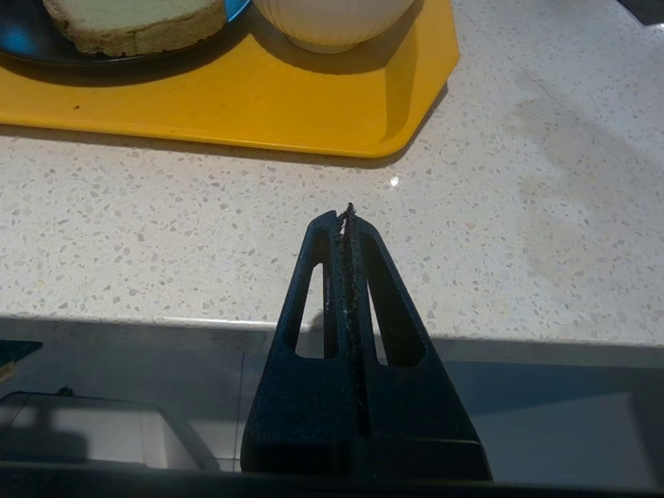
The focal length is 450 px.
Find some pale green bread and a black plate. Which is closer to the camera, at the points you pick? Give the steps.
Pale green bread: at (115, 28), depth ≈ 24.2 cm
Black plate: at (10, 25), depth ≈ 26.8 cm
Comparison: 24.2 < 26.8
Answer: pale green bread
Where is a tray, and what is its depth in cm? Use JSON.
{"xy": [256, 94], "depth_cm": 27.3}
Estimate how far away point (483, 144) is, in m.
0.268
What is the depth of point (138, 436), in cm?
92.9
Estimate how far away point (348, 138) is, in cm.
26.0
